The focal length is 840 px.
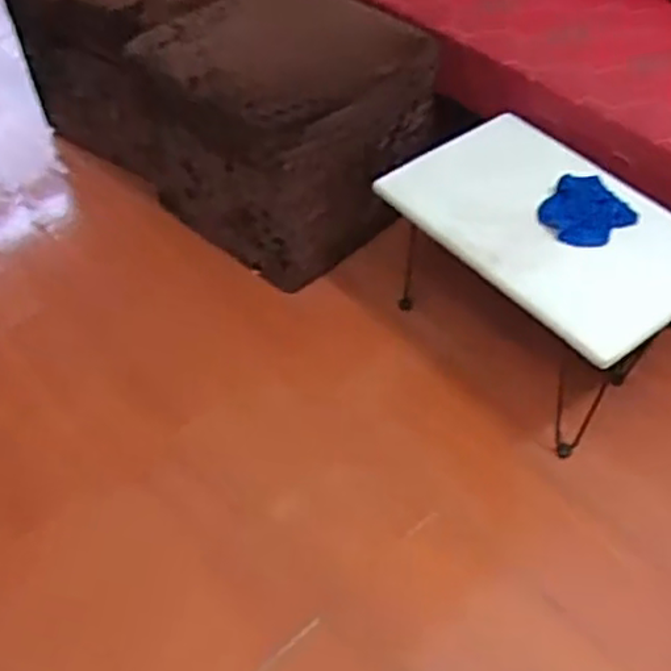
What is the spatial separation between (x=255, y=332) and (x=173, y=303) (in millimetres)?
177

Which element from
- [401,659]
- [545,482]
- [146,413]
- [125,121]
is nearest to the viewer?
[401,659]

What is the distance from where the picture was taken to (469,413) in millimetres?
1407

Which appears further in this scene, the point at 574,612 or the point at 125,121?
the point at 125,121

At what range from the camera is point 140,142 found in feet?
5.484

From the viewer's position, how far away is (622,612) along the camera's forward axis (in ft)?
4.054

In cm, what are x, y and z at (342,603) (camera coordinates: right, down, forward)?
(1.1, 39.6, 125.5)

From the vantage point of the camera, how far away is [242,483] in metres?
1.391

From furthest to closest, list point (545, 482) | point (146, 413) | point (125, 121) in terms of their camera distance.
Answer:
point (125, 121)
point (146, 413)
point (545, 482)

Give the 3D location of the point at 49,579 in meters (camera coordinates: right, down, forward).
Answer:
(-0.426, 0.363, 1.277)

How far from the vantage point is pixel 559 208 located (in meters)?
1.227

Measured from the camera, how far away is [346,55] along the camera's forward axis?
59.87 inches

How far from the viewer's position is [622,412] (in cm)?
137.7

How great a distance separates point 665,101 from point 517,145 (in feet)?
0.768

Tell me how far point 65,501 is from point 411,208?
2.339 feet

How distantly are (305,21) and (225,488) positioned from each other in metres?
0.816

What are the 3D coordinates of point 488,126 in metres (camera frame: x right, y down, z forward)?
(0.250, -0.340, 1.366)

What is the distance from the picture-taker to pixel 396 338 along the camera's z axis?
1512 millimetres

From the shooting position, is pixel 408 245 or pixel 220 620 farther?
pixel 408 245

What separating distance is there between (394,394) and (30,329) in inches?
26.45

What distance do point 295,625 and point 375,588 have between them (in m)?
0.130

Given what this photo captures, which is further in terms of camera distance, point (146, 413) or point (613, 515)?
point (146, 413)

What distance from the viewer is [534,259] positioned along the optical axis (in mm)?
1208
